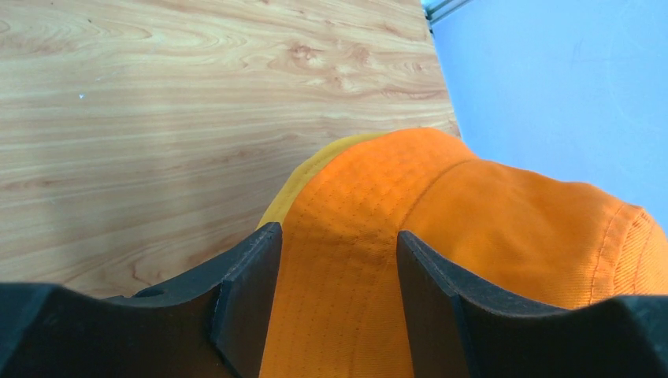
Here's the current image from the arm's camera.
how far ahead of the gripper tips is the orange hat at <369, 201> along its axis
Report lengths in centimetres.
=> 2.0 cm in the pointing direction.
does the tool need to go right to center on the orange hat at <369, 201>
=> yes
